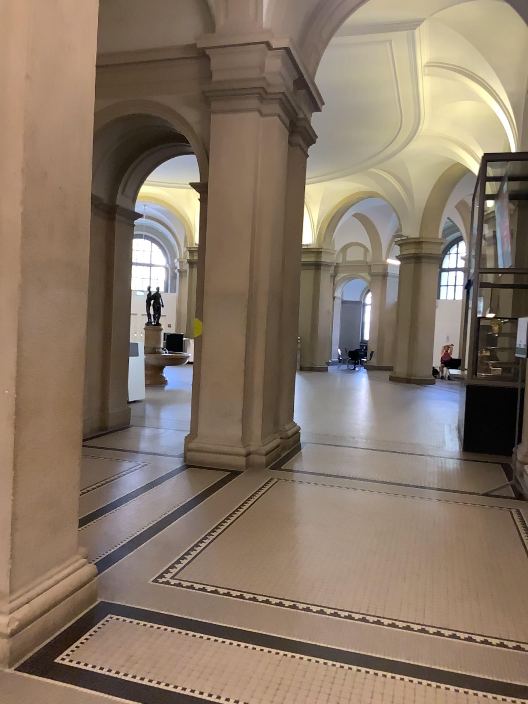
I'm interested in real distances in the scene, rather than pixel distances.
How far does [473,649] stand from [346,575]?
37.7 inches

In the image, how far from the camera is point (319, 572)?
3781 mm

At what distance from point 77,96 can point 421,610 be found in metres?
3.33

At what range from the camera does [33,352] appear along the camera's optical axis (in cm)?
275

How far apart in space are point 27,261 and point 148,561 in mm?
2134

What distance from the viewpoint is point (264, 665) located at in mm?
2723

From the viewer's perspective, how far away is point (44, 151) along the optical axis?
281 centimetres

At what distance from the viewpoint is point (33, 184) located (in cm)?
278

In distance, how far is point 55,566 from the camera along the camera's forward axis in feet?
9.82

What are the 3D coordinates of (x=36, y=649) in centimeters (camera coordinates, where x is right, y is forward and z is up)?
(-106, 273, -142)

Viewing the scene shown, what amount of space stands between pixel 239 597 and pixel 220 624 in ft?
1.07

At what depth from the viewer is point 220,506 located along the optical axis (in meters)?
4.97

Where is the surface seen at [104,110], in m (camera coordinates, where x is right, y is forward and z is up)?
(-0.91, 3.35, 1.34)

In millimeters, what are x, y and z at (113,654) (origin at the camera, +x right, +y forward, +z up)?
(-703, 2742, -1452)

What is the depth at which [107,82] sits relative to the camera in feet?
10.8

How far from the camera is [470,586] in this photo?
12.2 ft
